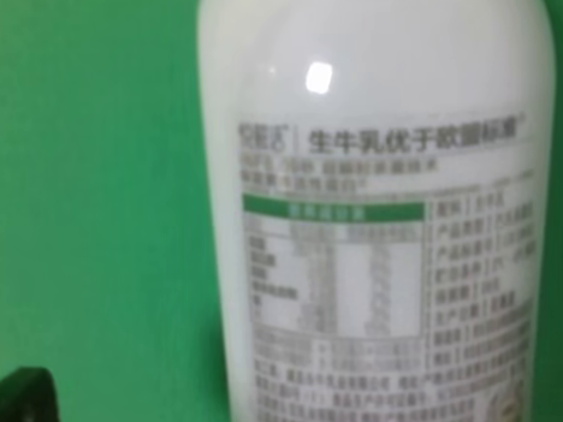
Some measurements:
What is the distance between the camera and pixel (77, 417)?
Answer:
About 180 millimetres.
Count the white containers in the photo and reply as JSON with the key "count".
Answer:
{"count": 1}
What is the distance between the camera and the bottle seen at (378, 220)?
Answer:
About 100 millimetres.
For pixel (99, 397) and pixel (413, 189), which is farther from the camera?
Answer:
Pixel (99, 397).
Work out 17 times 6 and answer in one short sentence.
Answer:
17 times 6 is 102.
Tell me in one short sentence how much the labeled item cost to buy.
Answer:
I can't tell its price from the photo.
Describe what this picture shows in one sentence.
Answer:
A white bottle with a printed label of Chinese text and a table with a green header sits against a plain green background, with a dark object at the lower left edge.
